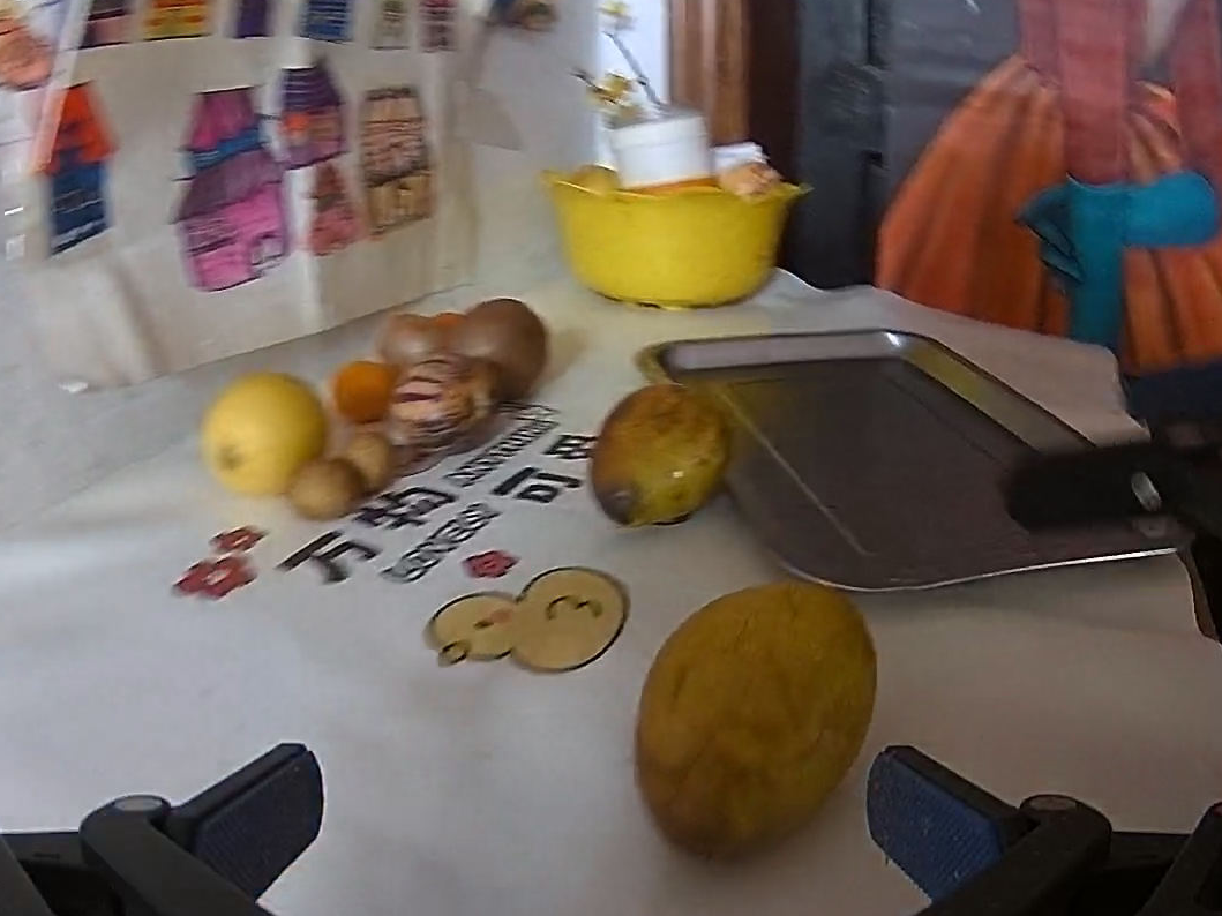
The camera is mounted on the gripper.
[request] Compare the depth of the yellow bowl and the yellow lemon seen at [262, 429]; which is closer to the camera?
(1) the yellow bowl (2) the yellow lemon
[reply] 2
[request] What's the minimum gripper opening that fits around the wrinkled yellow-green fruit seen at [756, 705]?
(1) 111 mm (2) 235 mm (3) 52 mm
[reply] 3
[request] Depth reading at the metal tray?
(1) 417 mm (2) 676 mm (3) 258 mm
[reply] 1
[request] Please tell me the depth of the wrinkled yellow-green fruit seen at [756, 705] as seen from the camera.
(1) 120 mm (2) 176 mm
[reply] 2
